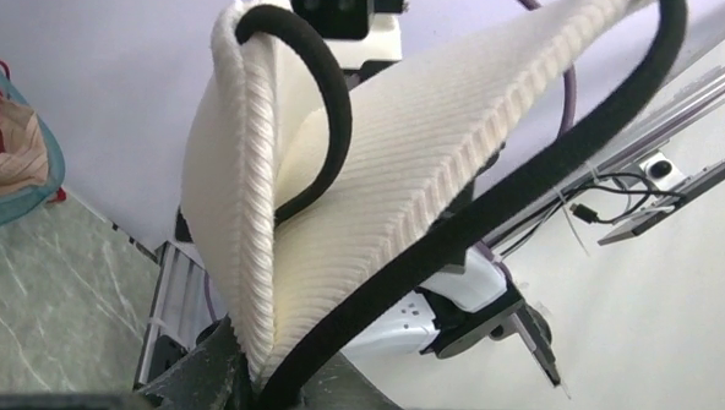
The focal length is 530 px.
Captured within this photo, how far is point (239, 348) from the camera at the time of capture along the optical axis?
95 mm

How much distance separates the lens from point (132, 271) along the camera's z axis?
2.094 feet

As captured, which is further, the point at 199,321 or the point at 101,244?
the point at 199,321

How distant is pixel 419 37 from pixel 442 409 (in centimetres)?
91.1

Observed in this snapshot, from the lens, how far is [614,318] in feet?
4.129

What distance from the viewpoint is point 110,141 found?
25.49 inches

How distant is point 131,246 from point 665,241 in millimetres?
1045

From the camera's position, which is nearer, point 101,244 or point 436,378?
point 101,244

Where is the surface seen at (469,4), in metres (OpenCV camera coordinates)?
(0.128, -0.244, 0.681)

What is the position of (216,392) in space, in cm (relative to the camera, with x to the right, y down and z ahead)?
(-2.2, 2.8, 7.5)

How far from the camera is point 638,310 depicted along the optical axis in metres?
1.256

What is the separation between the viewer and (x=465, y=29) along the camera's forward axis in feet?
2.297

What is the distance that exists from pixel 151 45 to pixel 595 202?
0.629 metres

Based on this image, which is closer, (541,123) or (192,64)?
(192,64)

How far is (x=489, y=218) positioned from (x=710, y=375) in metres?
1.648

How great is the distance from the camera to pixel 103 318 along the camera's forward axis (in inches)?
21.14

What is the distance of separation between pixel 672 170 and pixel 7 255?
32.43 inches

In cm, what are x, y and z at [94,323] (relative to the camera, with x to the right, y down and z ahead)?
(-28.3, 12.5, 52.3)

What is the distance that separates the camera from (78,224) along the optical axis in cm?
60.2

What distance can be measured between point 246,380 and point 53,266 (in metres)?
0.534

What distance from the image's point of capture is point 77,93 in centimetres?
61.0

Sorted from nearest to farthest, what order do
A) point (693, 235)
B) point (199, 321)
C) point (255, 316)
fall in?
point (255, 316), point (199, 321), point (693, 235)

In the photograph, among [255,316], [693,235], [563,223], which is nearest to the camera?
[255,316]
